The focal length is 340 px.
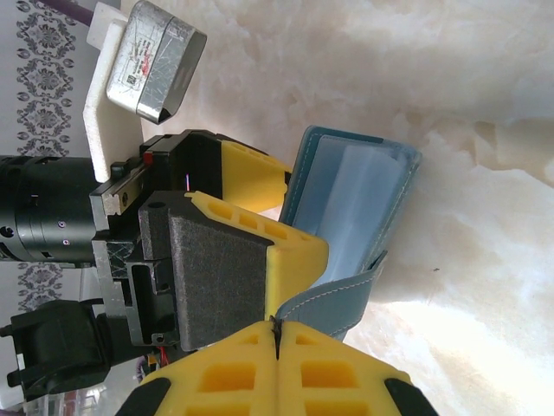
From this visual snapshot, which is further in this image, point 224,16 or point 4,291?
point 4,291

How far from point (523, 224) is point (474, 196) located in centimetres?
2.4

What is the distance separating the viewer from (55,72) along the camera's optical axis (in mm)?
506

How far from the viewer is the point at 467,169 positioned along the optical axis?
17.0 cm

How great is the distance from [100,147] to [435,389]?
0.211 meters

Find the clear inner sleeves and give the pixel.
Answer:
[351, 203]

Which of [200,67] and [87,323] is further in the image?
[87,323]

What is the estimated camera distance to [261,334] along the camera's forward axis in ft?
0.269

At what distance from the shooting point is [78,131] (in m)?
0.560

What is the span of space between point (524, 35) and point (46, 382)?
1.441 feet

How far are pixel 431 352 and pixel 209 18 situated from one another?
0.326 metres

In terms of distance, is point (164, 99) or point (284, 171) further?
point (284, 171)

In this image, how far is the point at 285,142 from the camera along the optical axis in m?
0.258

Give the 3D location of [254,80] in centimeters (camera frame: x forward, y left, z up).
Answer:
(27.9, 1.9, 10.8)

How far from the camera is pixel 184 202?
0.415 ft

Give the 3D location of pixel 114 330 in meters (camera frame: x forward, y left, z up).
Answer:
(0.377, 0.181, -0.133)

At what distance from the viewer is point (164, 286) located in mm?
129

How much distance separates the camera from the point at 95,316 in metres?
0.377
